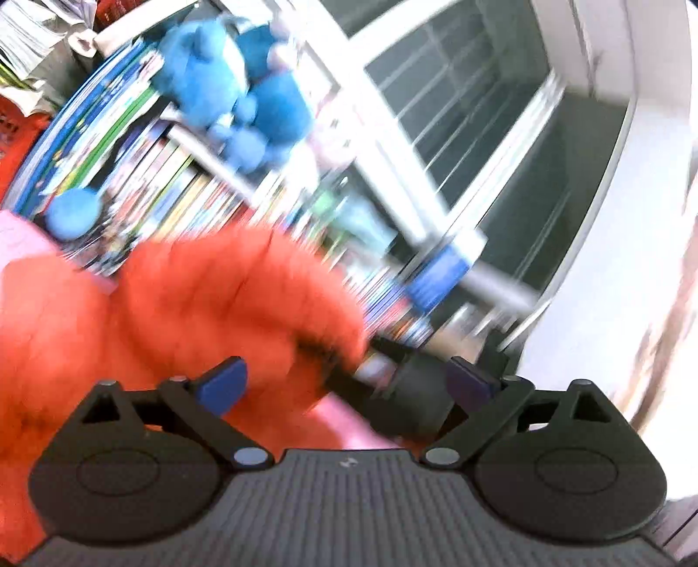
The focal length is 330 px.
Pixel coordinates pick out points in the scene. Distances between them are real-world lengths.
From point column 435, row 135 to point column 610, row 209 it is 67cm.
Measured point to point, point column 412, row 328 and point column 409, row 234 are 32cm apart.
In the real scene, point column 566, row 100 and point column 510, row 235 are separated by 76cm, point to point.
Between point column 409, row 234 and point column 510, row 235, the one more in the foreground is point column 409, row 234.
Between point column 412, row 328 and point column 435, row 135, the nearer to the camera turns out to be point column 412, row 328.
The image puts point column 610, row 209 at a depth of 80cm.
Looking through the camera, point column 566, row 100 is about 111cm away.
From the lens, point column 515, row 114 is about 113cm away.
